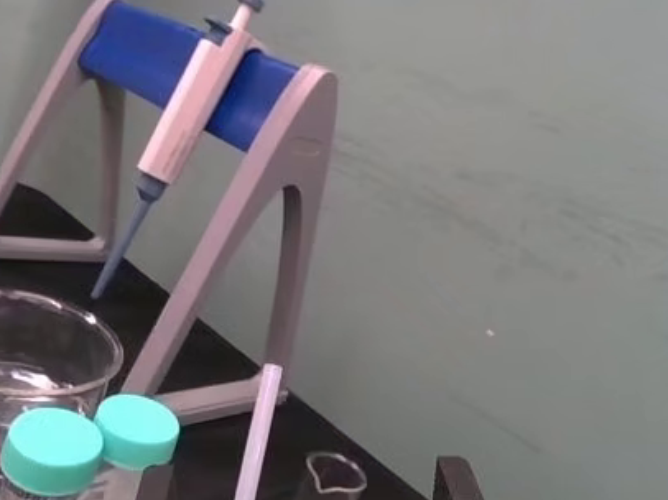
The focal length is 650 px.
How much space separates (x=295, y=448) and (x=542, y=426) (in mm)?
338

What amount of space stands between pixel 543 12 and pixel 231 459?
1.868 feet

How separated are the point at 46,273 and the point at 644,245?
0.59 metres

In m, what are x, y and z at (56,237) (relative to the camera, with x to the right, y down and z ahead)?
(-0.318, -0.014, 0.716)

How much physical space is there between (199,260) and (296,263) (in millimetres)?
88

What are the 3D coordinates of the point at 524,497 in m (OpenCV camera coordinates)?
(0.208, 0.274, 0.734)

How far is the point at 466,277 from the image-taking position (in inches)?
30.64

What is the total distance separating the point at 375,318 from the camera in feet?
2.81

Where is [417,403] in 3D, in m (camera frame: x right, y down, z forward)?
(0.101, 0.191, 0.818)

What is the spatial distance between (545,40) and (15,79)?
50.86 inches

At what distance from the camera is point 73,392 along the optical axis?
0.26 metres

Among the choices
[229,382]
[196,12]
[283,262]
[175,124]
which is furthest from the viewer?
[196,12]

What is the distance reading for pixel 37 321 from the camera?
0.32 metres

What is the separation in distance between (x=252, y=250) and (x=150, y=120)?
0.36 metres

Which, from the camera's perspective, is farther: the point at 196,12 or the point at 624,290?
the point at 196,12

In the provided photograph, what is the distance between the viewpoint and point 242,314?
995 millimetres

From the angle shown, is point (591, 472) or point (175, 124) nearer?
point (175, 124)

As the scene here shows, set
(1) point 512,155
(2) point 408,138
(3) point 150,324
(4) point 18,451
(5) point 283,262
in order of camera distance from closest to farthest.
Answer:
(4) point 18,451 < (5) point 283,262 < (3) point 150,324 < (1) point 512,155 < (2) point 408,138

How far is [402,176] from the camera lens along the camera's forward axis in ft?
2.73

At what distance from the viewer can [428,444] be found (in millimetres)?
808

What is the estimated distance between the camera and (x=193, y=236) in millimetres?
1078

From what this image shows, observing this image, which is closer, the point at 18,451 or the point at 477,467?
the point at 18,451

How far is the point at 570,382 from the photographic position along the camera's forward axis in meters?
0.71
